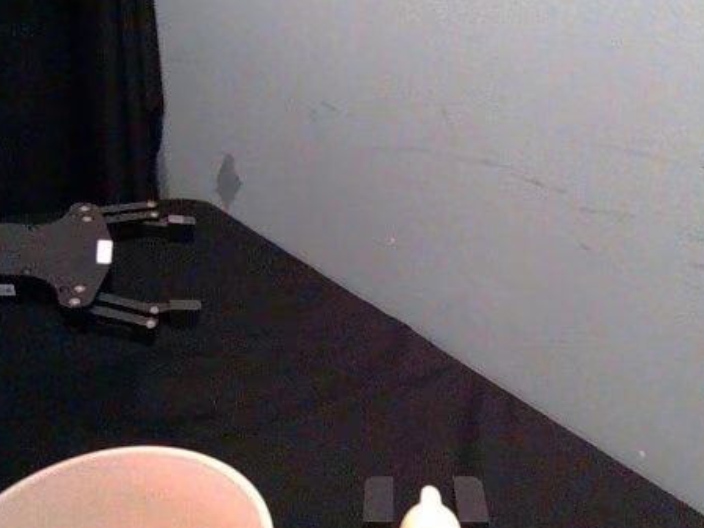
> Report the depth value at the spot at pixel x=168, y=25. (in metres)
0.908 metres
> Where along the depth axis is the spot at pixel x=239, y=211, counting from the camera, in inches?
33.5 inches
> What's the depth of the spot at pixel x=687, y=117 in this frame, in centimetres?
36.6 centimetres
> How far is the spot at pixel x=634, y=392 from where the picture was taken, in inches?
16.8 inches
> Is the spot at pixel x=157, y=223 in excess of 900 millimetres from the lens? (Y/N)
N
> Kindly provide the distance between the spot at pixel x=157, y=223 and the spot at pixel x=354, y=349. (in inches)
8.4 inches
